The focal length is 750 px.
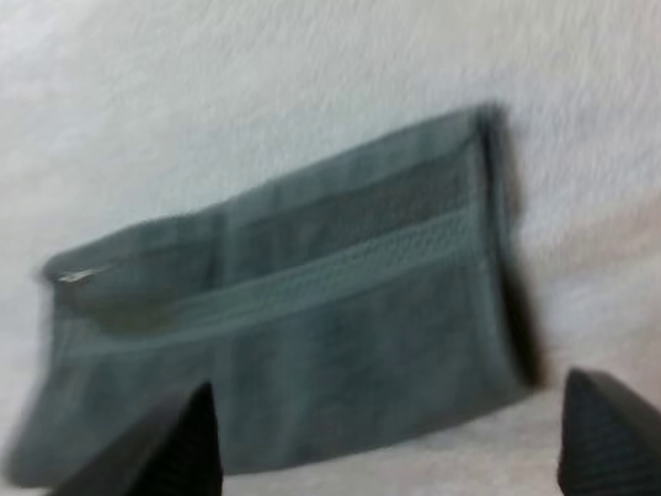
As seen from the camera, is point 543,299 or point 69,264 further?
point 69,264

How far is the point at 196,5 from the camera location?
47.8cm

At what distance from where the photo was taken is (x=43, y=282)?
0.489 metres

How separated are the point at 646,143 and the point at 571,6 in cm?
7.5

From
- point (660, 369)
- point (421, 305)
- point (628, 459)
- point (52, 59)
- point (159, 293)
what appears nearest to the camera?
point (628, 459)

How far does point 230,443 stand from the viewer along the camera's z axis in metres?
0.367

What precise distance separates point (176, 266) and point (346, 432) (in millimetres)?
149

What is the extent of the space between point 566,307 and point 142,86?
1.037ft

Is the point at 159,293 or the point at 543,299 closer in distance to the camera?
the point at 543,299

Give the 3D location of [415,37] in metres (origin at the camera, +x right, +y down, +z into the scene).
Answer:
(0.042, -0.104, 0.371)

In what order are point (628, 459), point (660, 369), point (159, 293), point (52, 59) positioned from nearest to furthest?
point (628, 459) → point (660, 369) → point (159, 293) → point (52, 59)

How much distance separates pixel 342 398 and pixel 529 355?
0.289ft

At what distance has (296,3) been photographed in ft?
1.400

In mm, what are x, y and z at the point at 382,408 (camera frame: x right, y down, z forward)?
(22, 70, 325)

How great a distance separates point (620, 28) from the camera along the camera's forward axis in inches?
12.21

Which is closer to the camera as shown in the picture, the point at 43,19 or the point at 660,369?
the point at 660,369

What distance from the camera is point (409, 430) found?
316 mm

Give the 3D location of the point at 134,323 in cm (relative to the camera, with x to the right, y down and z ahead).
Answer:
(-11.1, 4.3, 43.0)

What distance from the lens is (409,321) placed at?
1.072ft

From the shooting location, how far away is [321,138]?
389mm

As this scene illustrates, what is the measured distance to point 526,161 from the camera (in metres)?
0.319

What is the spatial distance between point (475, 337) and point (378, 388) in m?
0.050

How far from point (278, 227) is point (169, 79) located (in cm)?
14.8
